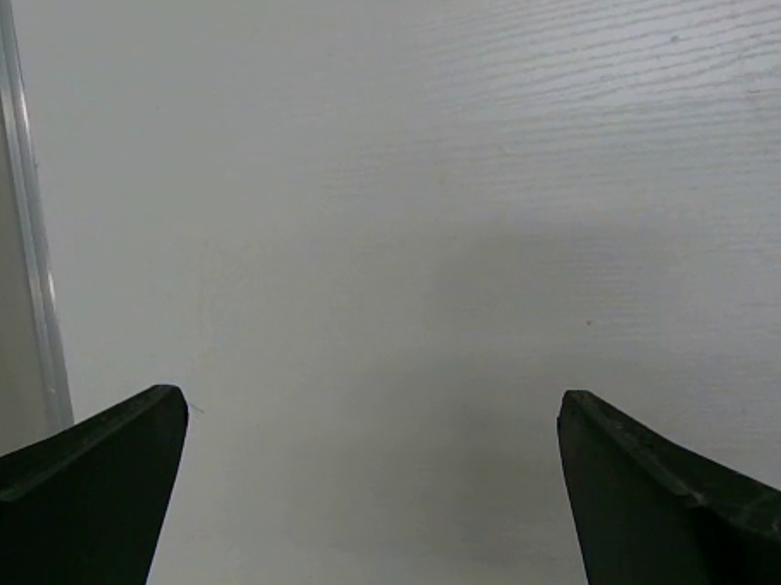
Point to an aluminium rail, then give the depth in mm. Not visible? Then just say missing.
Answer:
(28, 201), 398 mm
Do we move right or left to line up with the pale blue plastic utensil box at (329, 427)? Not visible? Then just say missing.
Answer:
missing
